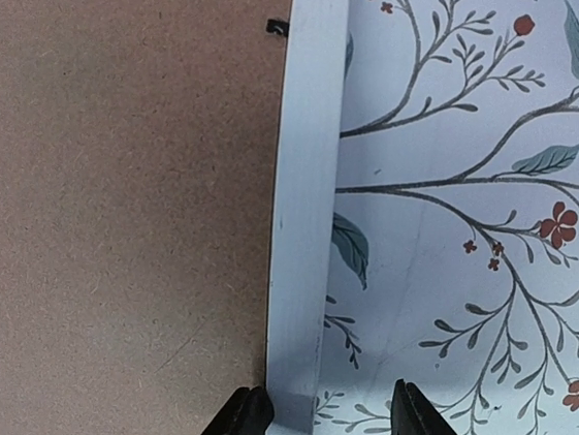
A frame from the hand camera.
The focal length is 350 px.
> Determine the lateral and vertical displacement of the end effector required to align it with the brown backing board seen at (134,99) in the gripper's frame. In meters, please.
0.057 to the left / 0.081 up
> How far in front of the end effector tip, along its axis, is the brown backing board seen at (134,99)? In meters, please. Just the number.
0.036
